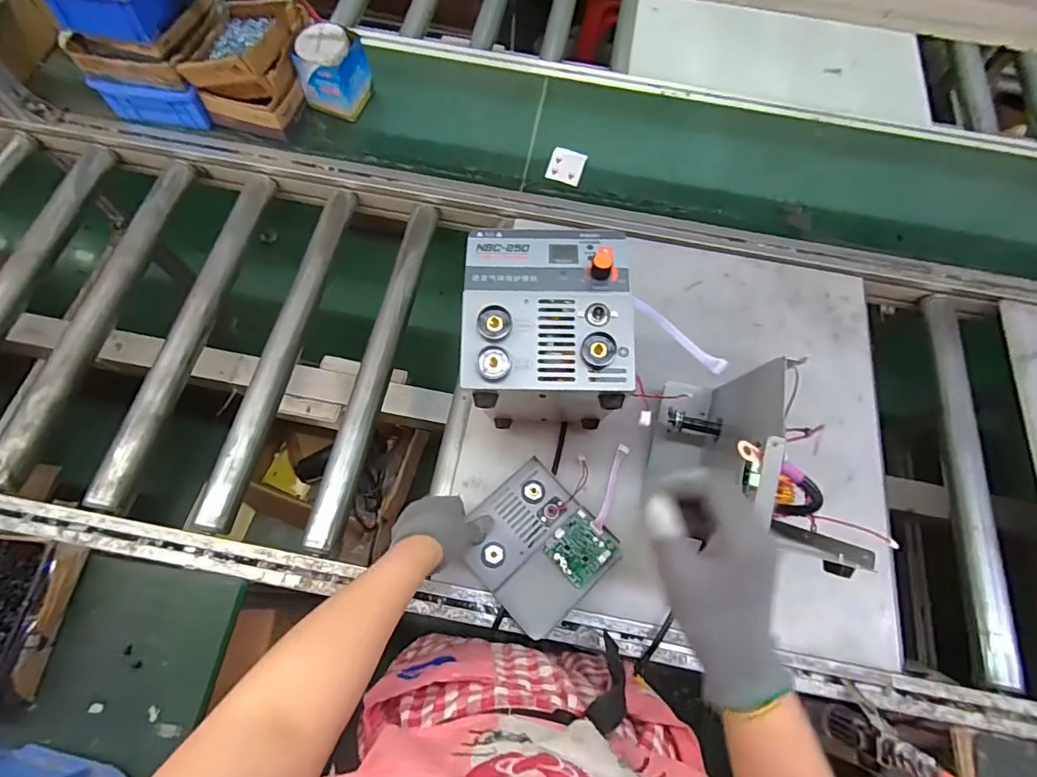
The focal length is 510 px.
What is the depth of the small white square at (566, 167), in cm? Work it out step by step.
Opposite edges: (548, 161), (583, 172)
Real size ≈ 6.4 cm
Size in pixels = √((583 − 548)² + (172 − 161)²) = 37 px
Distance = focal length × real size / size in pixels = 510 × 6.4 / 37 = 88.2 cm
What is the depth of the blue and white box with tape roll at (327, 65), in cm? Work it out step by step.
Opposite edges: (331, 22), (331, 115)
Real size ≈ 16.3 cm
Size in pixels = 115 − 22 = 93 px
Distance = focal length × real size / size in pixels = 510 × 16.3 / 93 = 89.4 cm
